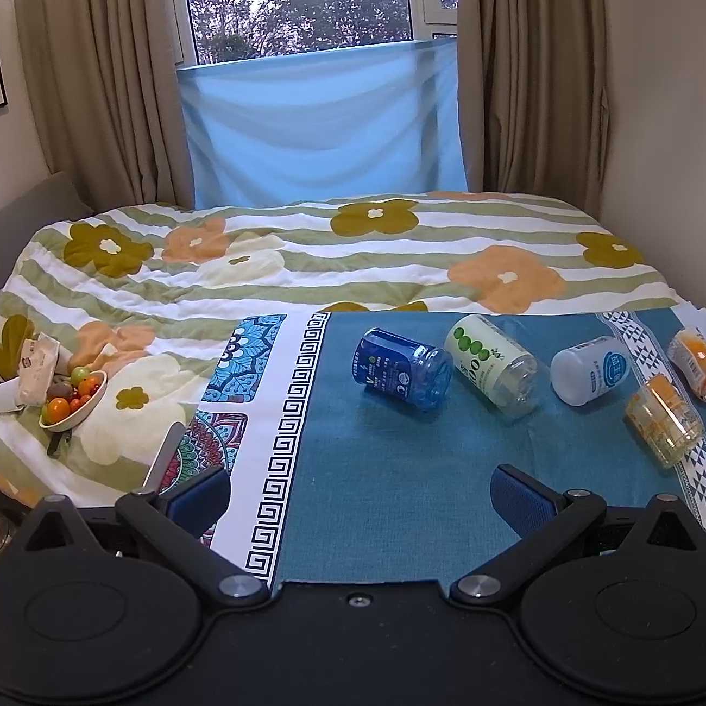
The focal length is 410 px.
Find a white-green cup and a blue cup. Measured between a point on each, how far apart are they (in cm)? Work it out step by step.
White-green cup: at (493, 357), depth ≈ 37.5 cm
Blue cup: at (402, 367), depth ≈ 38.0 cm
Gap across the image ≈ 8.9 cm
Depth gap = 38.0 − 37.5 = 0.5 cm
Straight-line distance = √(gap across the image² + depth gap²) = √(8.9² + 0.5²) = 8.9 cm
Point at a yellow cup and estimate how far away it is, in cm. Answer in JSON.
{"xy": [664, 421], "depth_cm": 30.4}
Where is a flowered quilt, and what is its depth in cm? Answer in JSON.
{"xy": [314, 256], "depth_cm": 103.5}
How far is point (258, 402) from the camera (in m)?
0.440
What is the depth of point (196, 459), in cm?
38.4
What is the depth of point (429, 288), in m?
0.901
